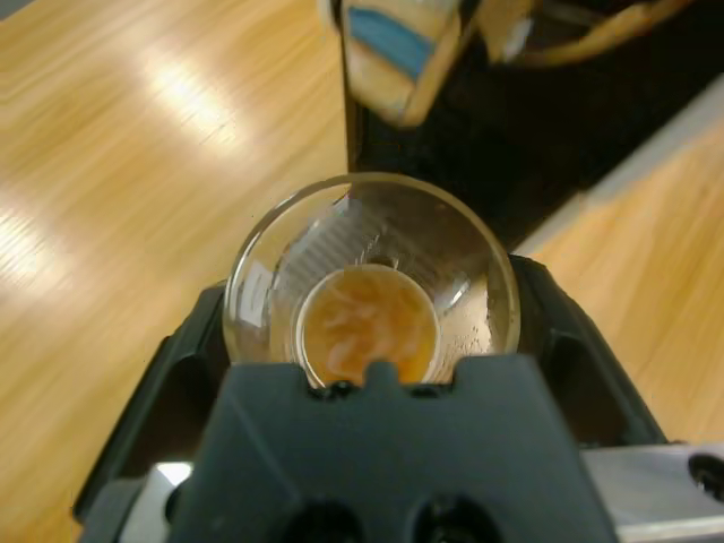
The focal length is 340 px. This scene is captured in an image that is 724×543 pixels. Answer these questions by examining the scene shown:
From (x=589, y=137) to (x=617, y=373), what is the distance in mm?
52

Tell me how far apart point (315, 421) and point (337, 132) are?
0.219 meters

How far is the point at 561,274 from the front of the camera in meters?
0.206

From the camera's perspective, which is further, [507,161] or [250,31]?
[250,31]

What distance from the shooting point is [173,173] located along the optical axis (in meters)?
0.211

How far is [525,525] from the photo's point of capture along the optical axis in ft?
0.124

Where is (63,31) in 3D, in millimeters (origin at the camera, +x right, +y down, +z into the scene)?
(-232, -199, 241)

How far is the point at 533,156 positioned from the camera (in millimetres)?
89

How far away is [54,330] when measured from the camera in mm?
179

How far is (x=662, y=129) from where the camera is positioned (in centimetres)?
6.5

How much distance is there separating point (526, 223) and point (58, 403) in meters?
0.233

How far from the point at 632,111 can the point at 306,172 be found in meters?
0.183

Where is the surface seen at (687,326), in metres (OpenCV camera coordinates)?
(0.194, 0.020, 0.202)

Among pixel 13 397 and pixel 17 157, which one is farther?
pixel 17 157

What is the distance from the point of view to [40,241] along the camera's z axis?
7.59 inches

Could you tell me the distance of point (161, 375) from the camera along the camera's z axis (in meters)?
0.076

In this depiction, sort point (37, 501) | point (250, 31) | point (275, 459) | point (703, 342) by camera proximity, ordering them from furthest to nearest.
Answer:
point (250, 31)
point (703, 342)
point (37, 501)
point (275, 459)
